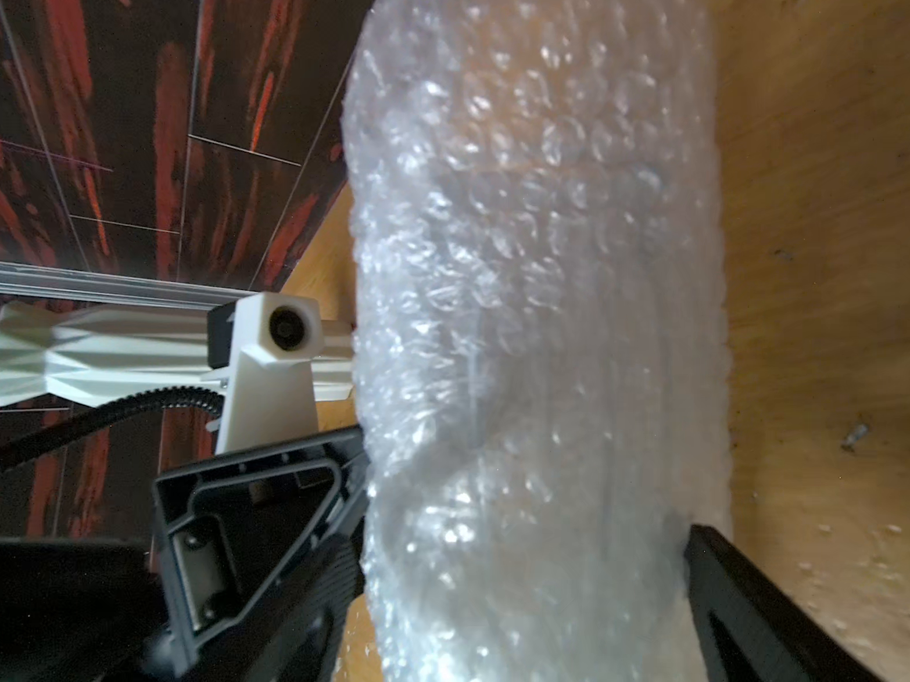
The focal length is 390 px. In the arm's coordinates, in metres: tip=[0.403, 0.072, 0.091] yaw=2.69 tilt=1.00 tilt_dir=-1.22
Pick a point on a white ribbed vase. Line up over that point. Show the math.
White ribbed vase: pixel (97, 359)
Spot straight below the gripper: (512, 553)
Gap right in the image ~ -0.343 m
Gap up in the image ~ 0.059 m
Image right, in the arm's axes = (cos(yaw), sin(yaw)) = (cos(2.69), sin(2.69)) = (-0.900, 0.436)
Image up, in the arm's axes = (-sin(yaw), cos(yaw)) = (-0.436, -0.900)
Move = gap right * image right + gap up * image up = -0.343 * (-0.900, 0.436) + 0.059 * (-0.436, -0.900) = (0.283, -0.203) m
Goal = tip + move = (0.403, 0.072) + (0.283, -0.203) = (0.686, -0.131) m
Distance to move = sqrt(0.283**2 + (-0.203)**2) = 0.348 m
Lined up to begin with (within 0.02 m)? 0.348 >= 0.02, so no
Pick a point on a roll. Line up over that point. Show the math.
Roll: pixel (533, 226)
Spot straight below the gripper: (512, 553)
Gap right in the image ~ 0.022 m
Gap up in the image ~ 0.067 m
Image right, in the arm's axes = (cos(yaw), sin(yaw)) = (cos(2.69), sin(2.69)) = (-0.900, 0.436)
Image up, in the arm's axes = (-sin(yaw), cos(yaw)) = (-0.436, -0.900)
Move = gap right * image right + gap up * image up = 0.022 * (-0.900, 0.436) + 0.067 * (-0.436, -0.900) = (-0.049, -0.051) m
Goal = tip + move = (0.403, 0.072) + (-0.049, -0.051) = (0.354, 0.021) m
Distance to move = sqrt((-0.049)**2 + (-0.051)**2) = 0.071 m
Lined up to begin with (within 0.02 m)? 0.071 >= 0.02, so no
